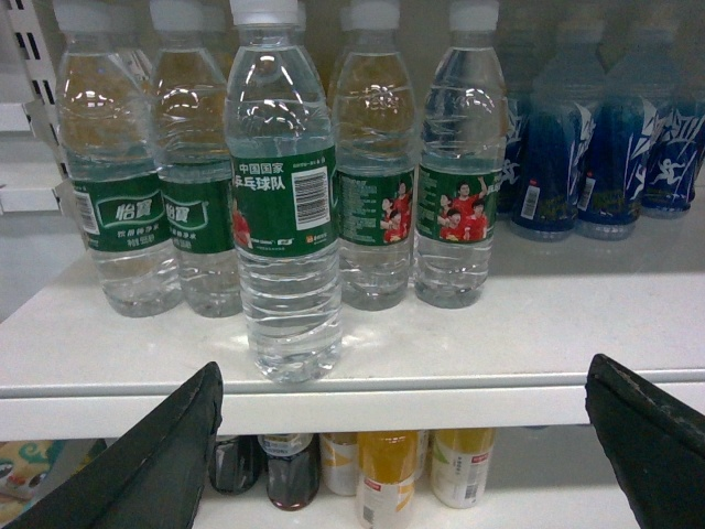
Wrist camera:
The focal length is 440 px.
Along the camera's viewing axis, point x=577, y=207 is 50 cm out.
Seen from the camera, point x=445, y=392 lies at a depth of 30 cm.
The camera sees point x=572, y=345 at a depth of 33 cm.
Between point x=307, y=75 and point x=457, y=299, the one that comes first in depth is point x=307, y=75.
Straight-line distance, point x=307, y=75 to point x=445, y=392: 21 cm.
